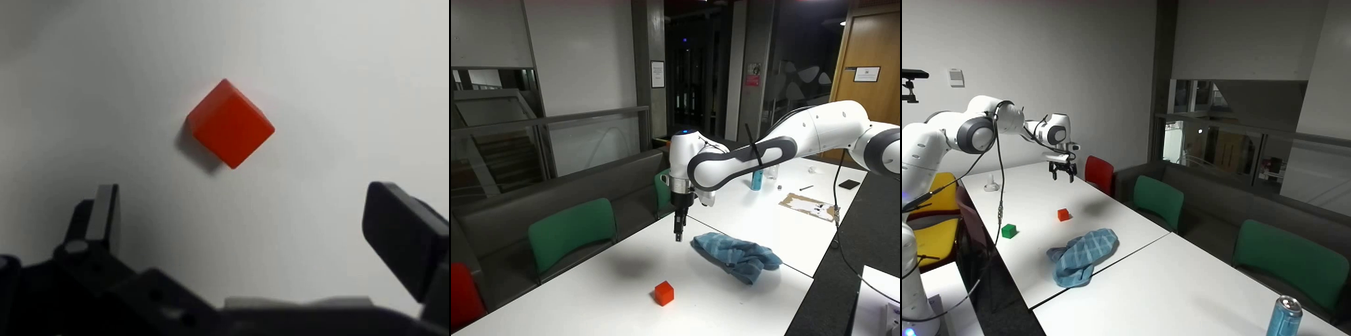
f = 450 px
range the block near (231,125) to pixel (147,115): 0.083 m
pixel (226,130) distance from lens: 0.372 m
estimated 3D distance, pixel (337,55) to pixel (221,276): 0.249 m
